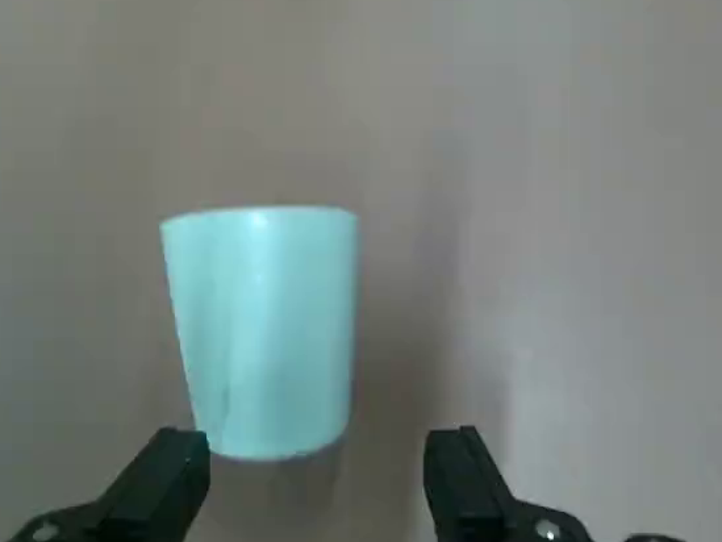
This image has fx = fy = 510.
**What depth would a depth sensor at the camera report for the surface at (90,134) in mm?**
~246 mm

**Along the viewing direction, how far away is the surface at (297,361) in mm?**
~167 mm

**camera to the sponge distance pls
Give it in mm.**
not in this picture

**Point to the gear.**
not visible

**Point to the green IKEA cup, then give the depth in mm.**
(263,334), 165 mm

